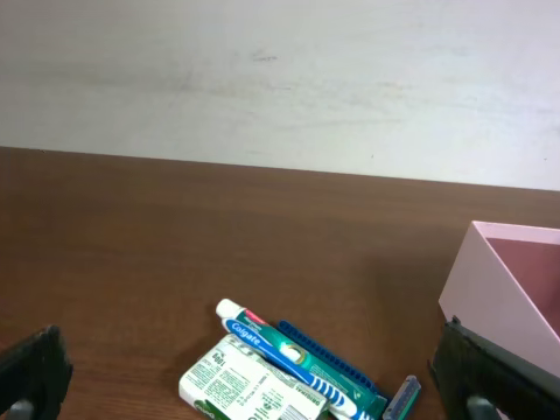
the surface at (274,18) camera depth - 52.0 centimeters
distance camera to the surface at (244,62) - 54.8 centimeters
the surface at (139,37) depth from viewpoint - 53.3 centimeters
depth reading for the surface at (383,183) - 61.2 centimeters
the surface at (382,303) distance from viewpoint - 37.0 centimeters
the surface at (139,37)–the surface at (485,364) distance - 58.8 centimeters
